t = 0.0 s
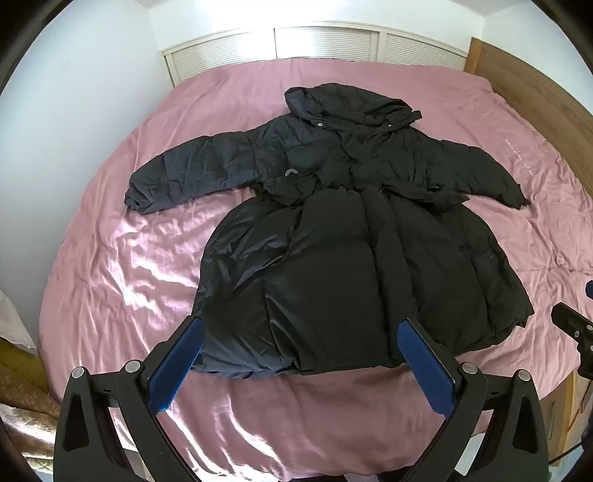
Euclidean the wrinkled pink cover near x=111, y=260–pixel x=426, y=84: 138.8 cm
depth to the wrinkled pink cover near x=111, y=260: 37.3 cm
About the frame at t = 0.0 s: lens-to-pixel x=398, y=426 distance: 22.8 cm
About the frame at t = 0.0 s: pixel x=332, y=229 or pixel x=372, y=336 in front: pixel x=372, y=336
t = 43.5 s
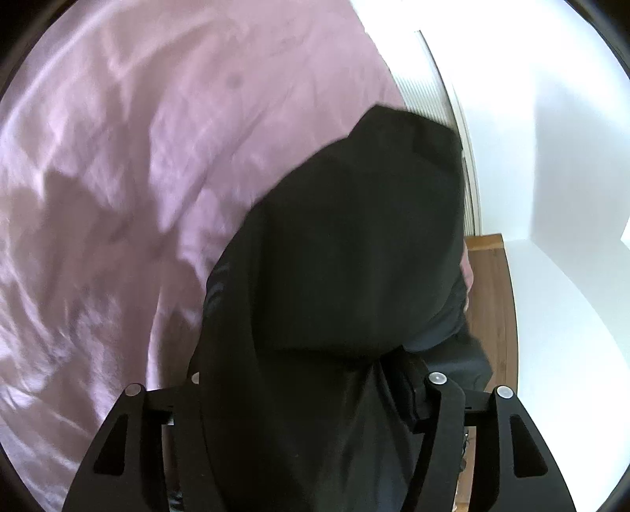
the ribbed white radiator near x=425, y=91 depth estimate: 85.4 cm
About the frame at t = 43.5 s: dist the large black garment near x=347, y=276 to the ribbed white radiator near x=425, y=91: 123.9 cm
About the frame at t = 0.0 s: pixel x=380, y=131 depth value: 51.3 cm
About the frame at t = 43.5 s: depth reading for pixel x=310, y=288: 9.6 cm
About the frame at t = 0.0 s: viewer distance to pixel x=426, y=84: 77.2 cm
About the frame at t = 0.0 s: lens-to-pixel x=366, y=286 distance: 28.1 cm
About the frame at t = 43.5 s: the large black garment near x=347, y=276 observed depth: 9.8 cm
